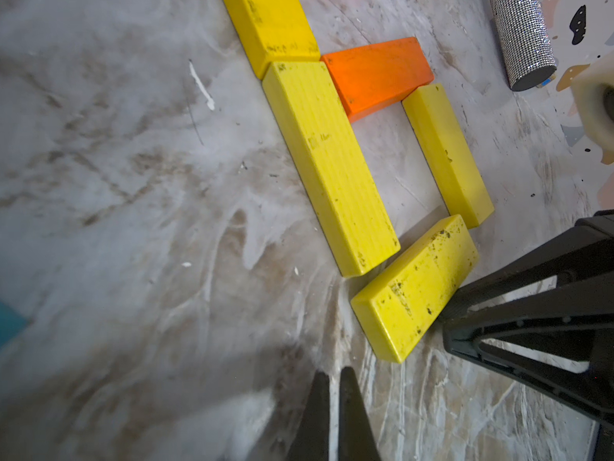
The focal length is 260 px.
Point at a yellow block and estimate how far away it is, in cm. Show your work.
Pixel: (428, 109)
Edge pixels: (419, 87), (478, 225)
Size in pixels = √((478 − 419)² + (225 − 87)²) = 150 px
Actual size ≈ 8.8 cm
Depth = focal length × actual size / size in pixels = 260 × 8.8 / 150 = 15.3 cm
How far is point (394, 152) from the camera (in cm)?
15.6
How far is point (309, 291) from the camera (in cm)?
10.8
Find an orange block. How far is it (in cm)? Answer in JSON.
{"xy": [377, 72], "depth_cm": 13.9}
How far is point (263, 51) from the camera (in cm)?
10.4
